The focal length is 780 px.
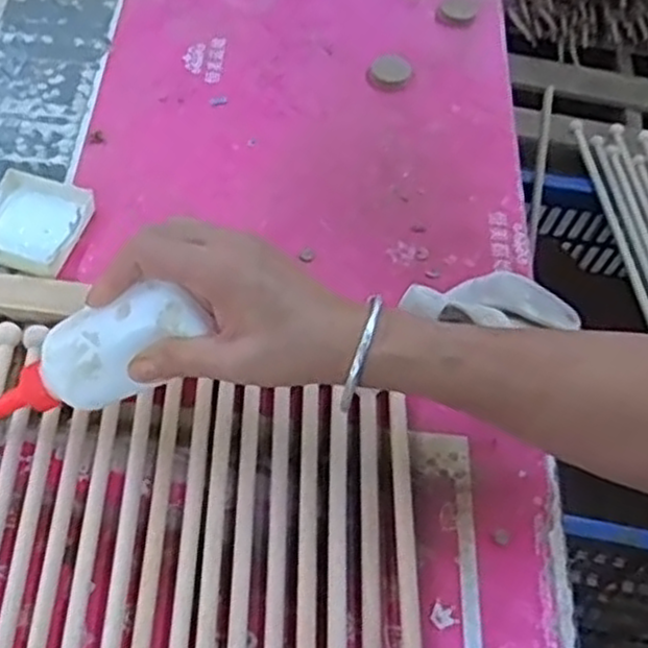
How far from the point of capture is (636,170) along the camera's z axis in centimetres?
100.6

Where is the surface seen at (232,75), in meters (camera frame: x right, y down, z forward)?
(-0.081, -0.214, 0.670)

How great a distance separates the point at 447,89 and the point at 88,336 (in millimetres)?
417

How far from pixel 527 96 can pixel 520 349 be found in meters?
1.17

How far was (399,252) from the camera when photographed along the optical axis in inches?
23.28

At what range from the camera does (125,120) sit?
62.6 centimetres

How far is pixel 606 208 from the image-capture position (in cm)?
98.5

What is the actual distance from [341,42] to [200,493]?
1.441 ft

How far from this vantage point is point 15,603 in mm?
420

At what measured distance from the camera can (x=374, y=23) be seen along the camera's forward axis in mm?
728

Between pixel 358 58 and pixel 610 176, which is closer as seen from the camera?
pixel 358 58

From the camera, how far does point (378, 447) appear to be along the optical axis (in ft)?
1.64

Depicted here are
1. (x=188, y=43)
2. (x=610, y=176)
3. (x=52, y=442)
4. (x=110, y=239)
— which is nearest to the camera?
(x=52, y=442)

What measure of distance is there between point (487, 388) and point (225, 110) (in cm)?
36.0

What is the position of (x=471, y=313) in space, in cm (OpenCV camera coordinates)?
(9.5, -0.7, 53.6)

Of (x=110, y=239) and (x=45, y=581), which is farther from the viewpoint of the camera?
(x=110, y=239)

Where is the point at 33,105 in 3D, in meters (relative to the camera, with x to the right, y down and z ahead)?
(-0.243, -0.182, 0.627)

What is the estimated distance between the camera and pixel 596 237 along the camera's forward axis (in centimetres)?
104.5

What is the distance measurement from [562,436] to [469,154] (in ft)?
0.98

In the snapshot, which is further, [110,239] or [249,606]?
[110,239]

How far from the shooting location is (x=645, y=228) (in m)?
0.97

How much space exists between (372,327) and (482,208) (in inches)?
10.00

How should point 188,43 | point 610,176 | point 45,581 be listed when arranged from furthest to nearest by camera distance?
point 610,176 → point 188,43 → point 45,581
